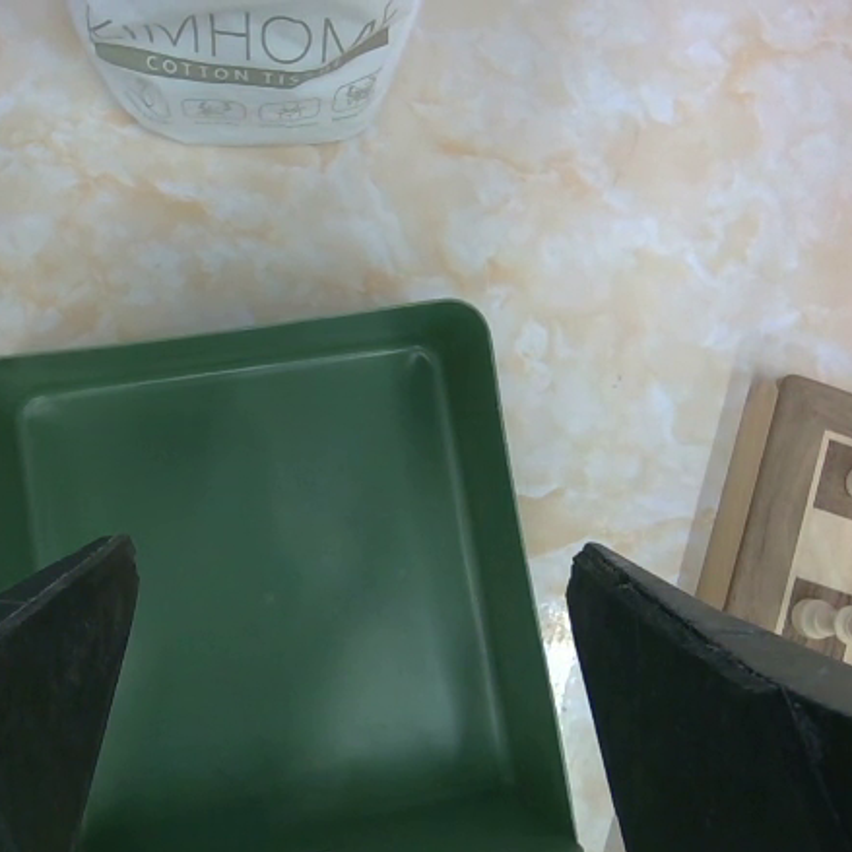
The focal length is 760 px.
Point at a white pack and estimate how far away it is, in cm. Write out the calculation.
Position in the image: (218, 72)
Endpoints: (101, 72), (393, 72)
Apparent size = 393 - 101 = 292 px
Actual size: about 10.9 cm
Distance = focal length * actual size / apparent size = 760 * 10.9 / 292 = 28.4 cm
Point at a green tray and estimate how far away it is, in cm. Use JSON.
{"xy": [334, 736], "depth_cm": 30.7}
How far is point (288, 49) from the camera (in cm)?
25.4
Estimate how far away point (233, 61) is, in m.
0.26
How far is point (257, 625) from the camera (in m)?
0.31
